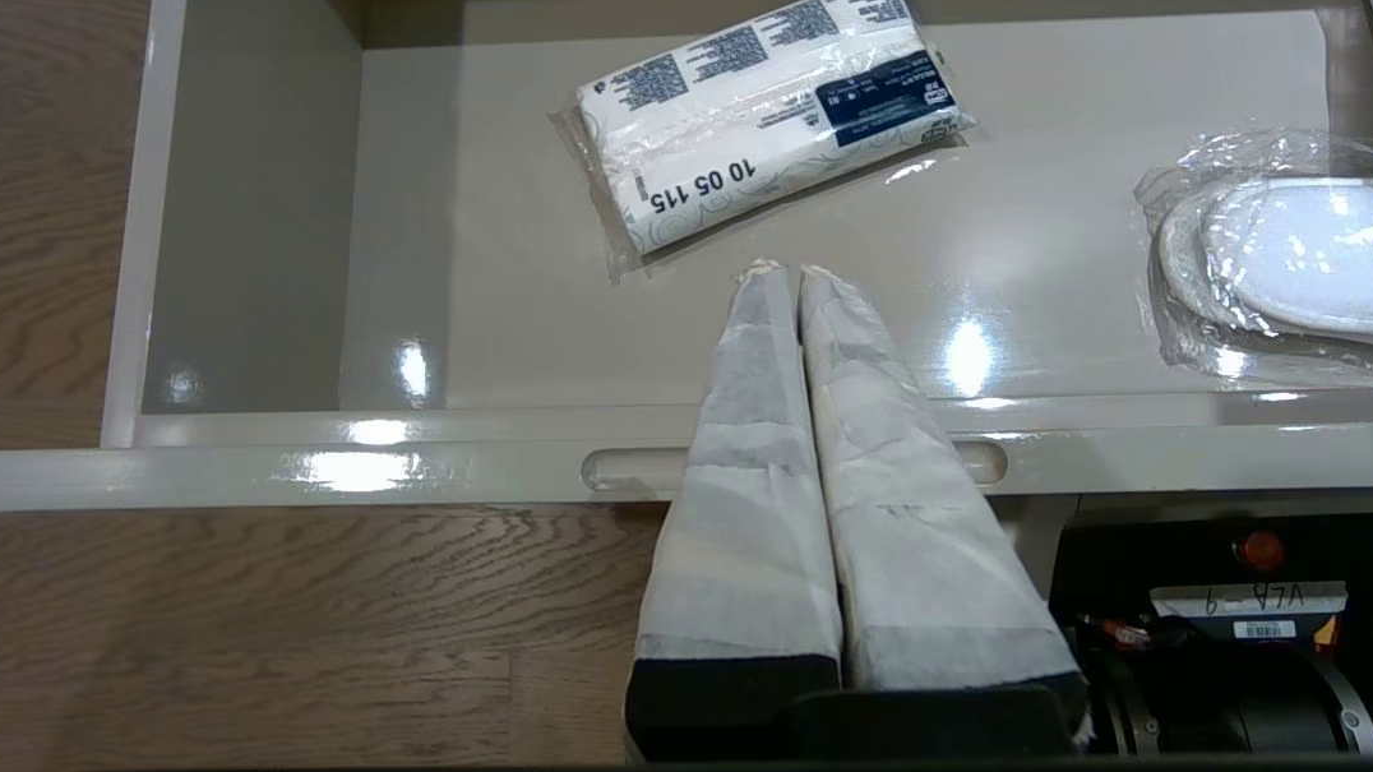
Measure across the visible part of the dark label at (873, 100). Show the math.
Actual span ≈ 6.5 cm
Opposite edges: (828, 117), (939, 76)
Span in the image = √((939 - 828)² + (117 - 76)²) = 118 px
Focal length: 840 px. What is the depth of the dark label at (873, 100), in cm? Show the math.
Depth = focal length · actual span / span in the image = 840 · 6.5 / 118 = 46.3 cm
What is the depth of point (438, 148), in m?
0.482
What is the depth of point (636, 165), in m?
0.435
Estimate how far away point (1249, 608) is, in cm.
56.5
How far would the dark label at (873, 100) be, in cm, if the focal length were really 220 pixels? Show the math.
Depth = focal length · actual span / span in the image = 220 · 6.5 / 118 = 12.1 cm
